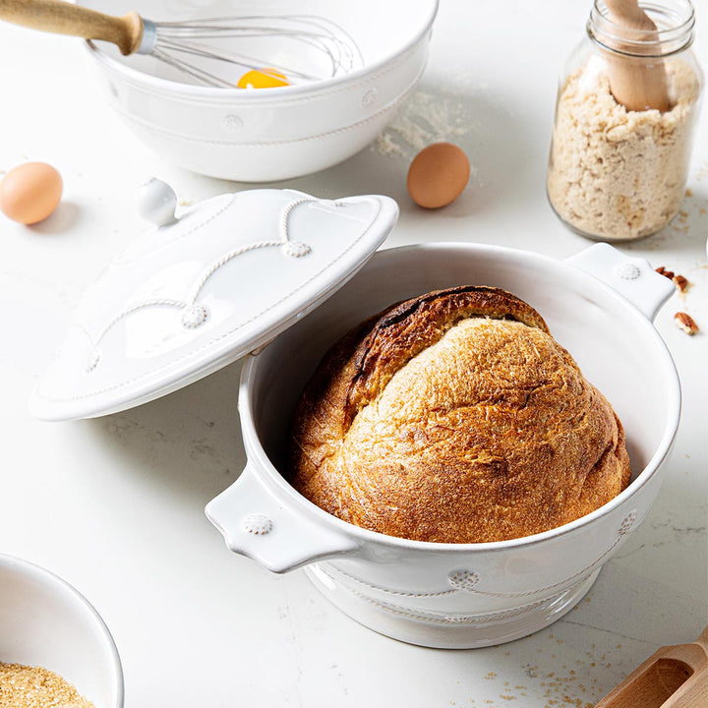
> The brown egg @ (438, 175) vs the casserole lid, which is nearer the lens? Format: JSON
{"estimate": "casserole lid"}
> i need the depth for the round bread loaf
Measure in meters. Format: JSON
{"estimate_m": 0.801}
> Tell me the distance from the viewpoint to the surface at (235, 333). Measure in meters. Format: JSON
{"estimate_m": 0.815}
> So which is further, the surface at (20, 337) or the surface at (412, 388)? Format: JSON
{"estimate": "surface at (20, 337)"}
> Check: the surface at (145, 381) nearer than 1m to camera? Format: JSON
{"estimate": true}
> Length of the straight line joining the casserole lid @ (204, 292) and the brown egg @ (438, 175)? Measure in meters. Format: JSON
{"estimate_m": 0.335}
> What's the spatial distance between the surface at (412, 388) and the round bread loaf @ (455, 425)? Measure in meters. Format: JSON
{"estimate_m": 0.033}
